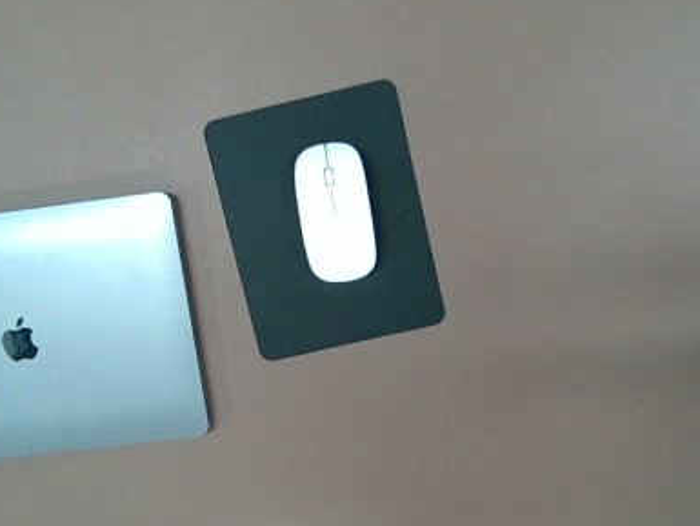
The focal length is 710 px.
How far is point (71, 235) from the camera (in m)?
0.589
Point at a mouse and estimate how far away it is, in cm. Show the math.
Location: (331, 186)
Opposite edges: (323, 143), (346, 281)
Span in pixels = √((346 − 323)² + (281 − 143)²) = 140 px
Physical span ≈ 11.3 cm
Depth = focal length × physical span / span in pixels = 710 × 11.3 / 140 = 57.3 cm
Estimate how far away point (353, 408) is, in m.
0.619
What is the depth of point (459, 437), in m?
0.622
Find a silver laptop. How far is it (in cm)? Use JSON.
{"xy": [11, 333], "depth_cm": 60.2}
